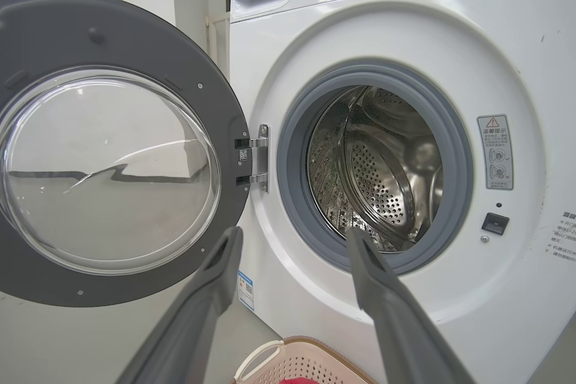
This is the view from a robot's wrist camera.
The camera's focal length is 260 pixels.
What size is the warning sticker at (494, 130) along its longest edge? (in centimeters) ~8.4 cm.
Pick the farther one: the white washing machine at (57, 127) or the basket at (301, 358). The basket.
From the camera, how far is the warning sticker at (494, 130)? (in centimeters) ~28.1 cm.
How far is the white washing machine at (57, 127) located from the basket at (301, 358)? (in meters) ~0.559 m.
